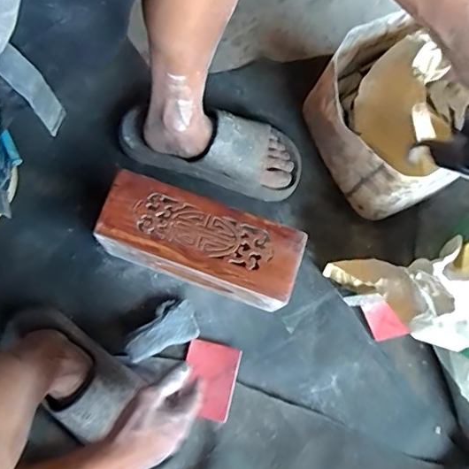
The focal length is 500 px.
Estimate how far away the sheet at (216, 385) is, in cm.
70.4
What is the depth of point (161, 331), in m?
0.692
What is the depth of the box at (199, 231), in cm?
69.5
